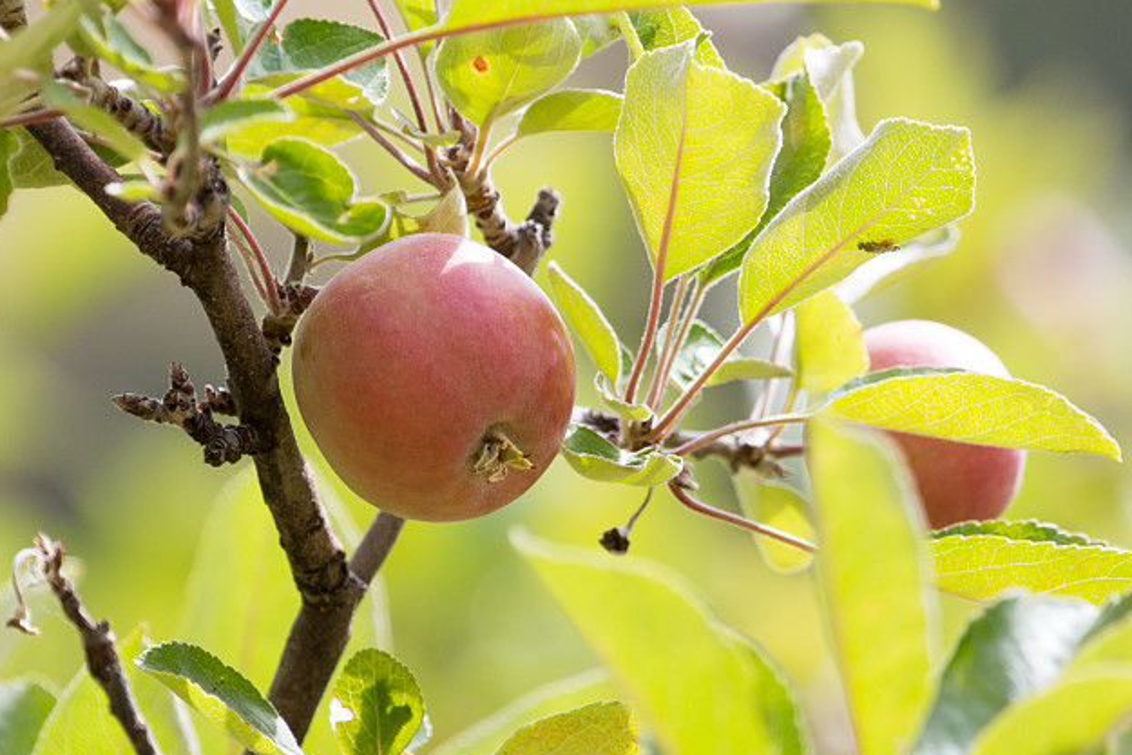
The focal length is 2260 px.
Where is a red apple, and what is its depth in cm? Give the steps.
Pixel: (433, 379)
Edges: (364, 256), (506, 502)
Size in pixels = sqrt((506 - 364)^2 + (502 - 256)^2) = 284 px
True size: about 5.7 cm
Depth = focal length * true size / size in pixels = 2260 * 5.7 / 284 = 45.4 cm
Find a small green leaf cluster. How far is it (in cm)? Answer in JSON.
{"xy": [390, 746], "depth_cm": 45.1}
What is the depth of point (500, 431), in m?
0.457
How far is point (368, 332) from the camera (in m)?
0.446
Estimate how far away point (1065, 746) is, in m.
0.340
